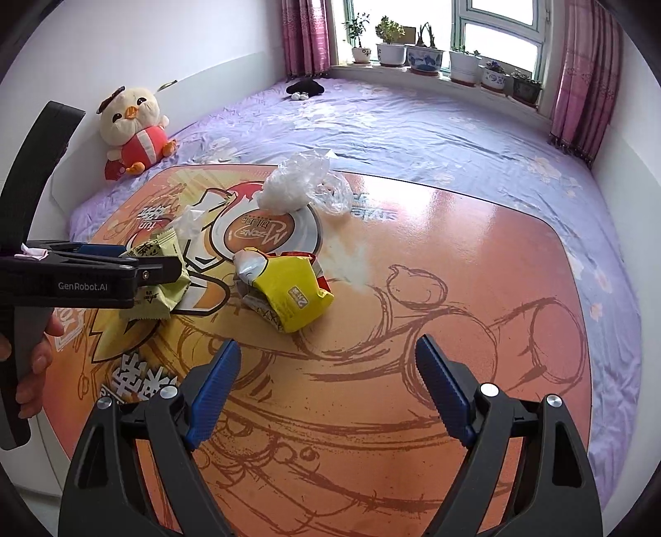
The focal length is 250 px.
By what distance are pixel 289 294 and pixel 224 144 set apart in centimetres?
104.4

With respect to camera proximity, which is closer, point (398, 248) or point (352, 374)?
point (352, 374)

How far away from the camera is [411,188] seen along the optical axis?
0.23 metres

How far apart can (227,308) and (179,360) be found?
0.05 metres

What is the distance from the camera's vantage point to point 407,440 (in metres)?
0.10

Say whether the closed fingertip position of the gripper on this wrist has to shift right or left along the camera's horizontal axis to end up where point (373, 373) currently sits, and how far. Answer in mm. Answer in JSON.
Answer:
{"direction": "right", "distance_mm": 22}

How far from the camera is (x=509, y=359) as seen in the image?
120 millimetres

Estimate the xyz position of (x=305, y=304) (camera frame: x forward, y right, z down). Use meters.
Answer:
(0.131, -0.013, 0.017)

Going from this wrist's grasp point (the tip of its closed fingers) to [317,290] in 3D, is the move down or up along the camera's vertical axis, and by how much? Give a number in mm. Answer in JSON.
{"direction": "up", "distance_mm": 26}

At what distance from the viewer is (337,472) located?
0.10m

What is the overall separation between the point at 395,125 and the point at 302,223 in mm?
966

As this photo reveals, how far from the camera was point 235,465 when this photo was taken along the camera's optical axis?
97 millimetres

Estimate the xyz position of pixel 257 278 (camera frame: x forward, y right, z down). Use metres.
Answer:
(0.132, -0.039, 0.004)

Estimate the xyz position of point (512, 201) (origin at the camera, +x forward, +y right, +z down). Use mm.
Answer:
(612, 559, -217)

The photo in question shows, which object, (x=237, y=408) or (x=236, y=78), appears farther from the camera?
(x=236, y=78)

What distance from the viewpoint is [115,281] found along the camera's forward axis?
0.09m

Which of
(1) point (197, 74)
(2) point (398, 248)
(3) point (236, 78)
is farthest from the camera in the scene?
(3) point (236, 78)

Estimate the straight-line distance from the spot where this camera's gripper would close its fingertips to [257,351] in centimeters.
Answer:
4.6

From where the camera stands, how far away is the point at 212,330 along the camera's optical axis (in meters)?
0.15

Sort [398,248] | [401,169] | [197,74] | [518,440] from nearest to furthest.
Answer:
[518,440], [398,248], [401,169], [197,74]

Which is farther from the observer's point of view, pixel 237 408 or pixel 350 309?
pixel 350 309

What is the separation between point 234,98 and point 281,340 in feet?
5.64

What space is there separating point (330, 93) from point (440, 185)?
1.05 m

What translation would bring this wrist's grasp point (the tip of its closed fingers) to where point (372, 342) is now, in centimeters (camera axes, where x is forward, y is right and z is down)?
(1.0, 2.3, 0.4)

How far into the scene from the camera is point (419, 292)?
15.7 centimetres

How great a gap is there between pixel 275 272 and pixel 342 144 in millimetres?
832

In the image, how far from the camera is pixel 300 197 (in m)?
0.20
